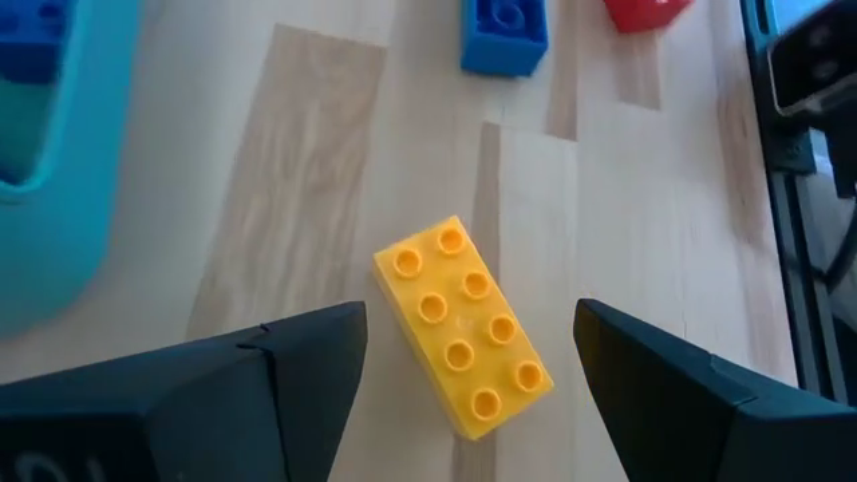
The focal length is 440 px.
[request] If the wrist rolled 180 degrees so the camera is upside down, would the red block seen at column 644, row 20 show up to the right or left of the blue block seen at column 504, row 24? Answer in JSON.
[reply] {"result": "left"}
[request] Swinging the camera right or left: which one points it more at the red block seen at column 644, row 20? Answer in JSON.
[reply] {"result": "right"}
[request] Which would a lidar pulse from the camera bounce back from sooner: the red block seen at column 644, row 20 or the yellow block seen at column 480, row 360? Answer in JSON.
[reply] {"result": "the yellow block"}
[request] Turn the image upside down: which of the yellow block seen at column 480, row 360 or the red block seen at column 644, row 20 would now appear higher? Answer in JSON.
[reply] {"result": "the yellow block"}
